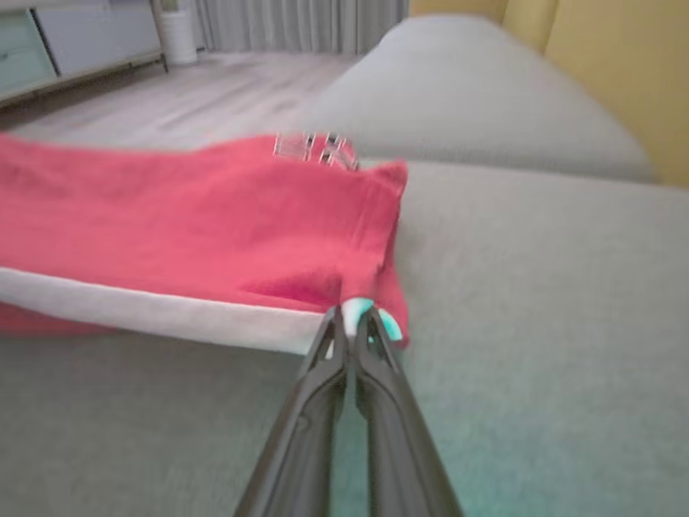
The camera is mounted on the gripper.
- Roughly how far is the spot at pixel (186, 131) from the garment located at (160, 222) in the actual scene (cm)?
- 169.7 centimeters.
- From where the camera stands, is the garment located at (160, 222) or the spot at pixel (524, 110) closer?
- The garment located at (160, 222).
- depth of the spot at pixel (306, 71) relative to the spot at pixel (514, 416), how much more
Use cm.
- 254.6 centimeters.
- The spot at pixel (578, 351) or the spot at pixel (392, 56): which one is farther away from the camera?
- The spot at pixel (392, 56).
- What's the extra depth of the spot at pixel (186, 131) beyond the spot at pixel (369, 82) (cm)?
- 96.4 centimeters.
